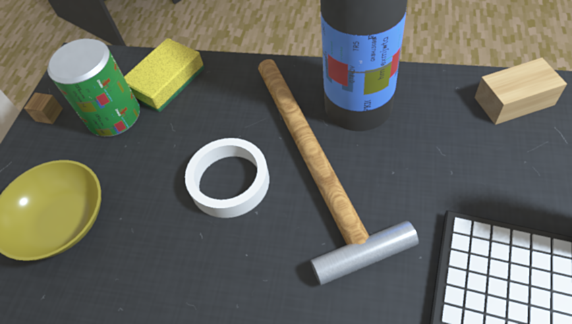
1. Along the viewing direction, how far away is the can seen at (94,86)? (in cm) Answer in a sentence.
Relative to the camera, the can seen at (94,86) sits at a depth of 54.6 cm.
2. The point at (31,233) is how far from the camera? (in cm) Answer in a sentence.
The estimated depth of the point at (31,233) from the camera is 54.5 cm.
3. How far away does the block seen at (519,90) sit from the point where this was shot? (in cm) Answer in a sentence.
The distance between the lens and the block seen at (519,90) is 54.8 cm.
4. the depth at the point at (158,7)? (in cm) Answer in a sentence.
The point at (158,7) is at a depth of 190.7 cm.
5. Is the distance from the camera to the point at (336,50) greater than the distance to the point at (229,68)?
no
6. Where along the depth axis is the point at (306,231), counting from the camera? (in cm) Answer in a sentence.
The estimated depth of the point at (306,231) from the camera is 51.7 cm.
